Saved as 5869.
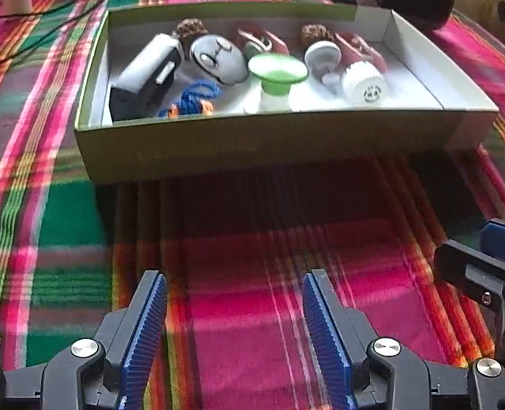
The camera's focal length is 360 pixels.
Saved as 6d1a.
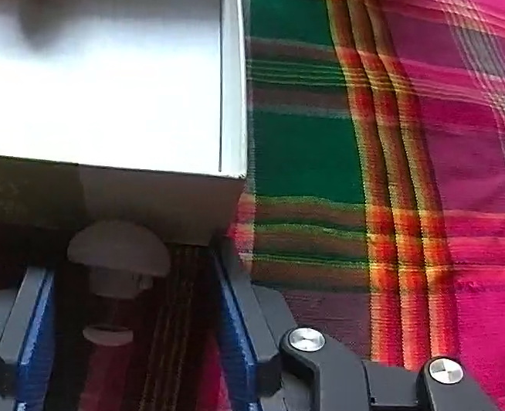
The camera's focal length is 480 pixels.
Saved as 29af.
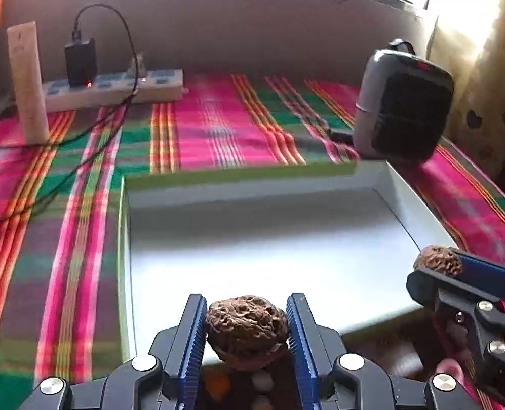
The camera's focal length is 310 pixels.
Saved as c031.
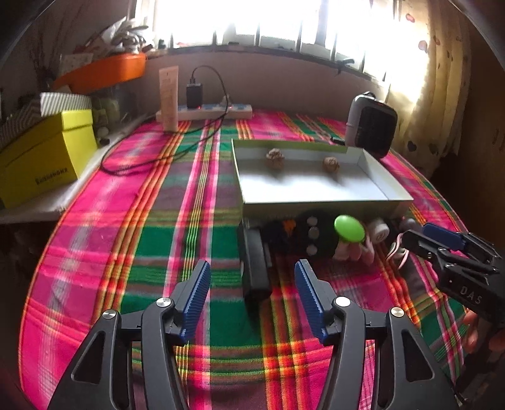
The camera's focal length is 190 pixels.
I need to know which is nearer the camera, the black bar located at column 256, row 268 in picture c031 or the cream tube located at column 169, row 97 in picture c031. black bar
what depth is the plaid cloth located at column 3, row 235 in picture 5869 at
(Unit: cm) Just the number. 13.8
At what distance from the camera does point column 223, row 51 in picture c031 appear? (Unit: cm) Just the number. 44.1
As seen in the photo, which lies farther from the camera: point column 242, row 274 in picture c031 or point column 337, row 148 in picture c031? point column 337, row 148 in picture c031
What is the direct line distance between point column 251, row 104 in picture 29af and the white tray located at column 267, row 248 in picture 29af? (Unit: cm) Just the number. 26.8
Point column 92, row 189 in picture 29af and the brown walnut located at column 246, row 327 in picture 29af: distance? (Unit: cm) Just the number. 21.9
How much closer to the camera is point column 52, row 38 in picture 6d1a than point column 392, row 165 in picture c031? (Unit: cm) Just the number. 20.8
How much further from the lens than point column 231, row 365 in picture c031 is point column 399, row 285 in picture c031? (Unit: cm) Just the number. 4.8
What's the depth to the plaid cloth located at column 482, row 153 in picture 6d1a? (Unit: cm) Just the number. 17.4
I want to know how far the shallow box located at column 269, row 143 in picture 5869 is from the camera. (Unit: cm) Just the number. 16.1
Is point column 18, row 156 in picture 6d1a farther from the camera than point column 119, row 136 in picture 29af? No.
